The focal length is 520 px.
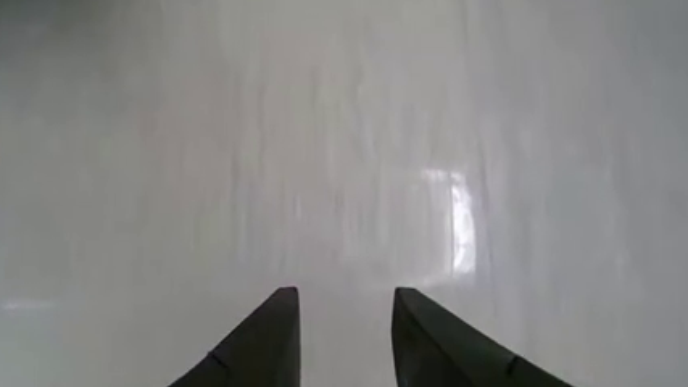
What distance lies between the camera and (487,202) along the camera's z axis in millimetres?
285

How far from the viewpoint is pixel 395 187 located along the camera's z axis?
0.936ft

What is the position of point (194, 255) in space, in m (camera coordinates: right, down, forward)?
(-0.082, 0.034, 0.275)

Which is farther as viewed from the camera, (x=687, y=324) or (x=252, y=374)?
(x=687, y=324)

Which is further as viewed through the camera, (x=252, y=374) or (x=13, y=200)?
(x=13, y=200)

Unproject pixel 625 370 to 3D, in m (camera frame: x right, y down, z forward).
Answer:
(0.142, 0.089, 0.268)

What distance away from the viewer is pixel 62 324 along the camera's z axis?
0.869ft

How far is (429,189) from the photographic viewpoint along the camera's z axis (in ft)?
0.937

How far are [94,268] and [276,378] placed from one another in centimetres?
24.3

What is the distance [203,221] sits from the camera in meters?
0.279

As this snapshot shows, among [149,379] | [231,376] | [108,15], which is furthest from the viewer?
[108,15]

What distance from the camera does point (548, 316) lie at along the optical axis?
10.75 inches

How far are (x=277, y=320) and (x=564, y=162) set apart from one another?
9.68 inches

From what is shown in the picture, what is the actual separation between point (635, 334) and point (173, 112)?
0.273 metres

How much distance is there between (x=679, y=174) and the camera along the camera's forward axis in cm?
29.1

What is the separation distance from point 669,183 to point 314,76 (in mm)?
199

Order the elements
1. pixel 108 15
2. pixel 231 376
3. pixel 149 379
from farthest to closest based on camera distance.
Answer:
pixel 108 15
pixel 149 379
pixel 231 376

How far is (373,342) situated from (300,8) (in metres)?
0.192

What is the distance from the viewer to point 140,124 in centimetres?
28.9

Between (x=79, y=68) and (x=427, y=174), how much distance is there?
209mm

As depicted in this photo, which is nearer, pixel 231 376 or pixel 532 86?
pixel 231 376

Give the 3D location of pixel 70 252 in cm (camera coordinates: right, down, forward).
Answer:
(-15.1, 3.2, 27.3)

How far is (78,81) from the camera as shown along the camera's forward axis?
29.3 centimetres
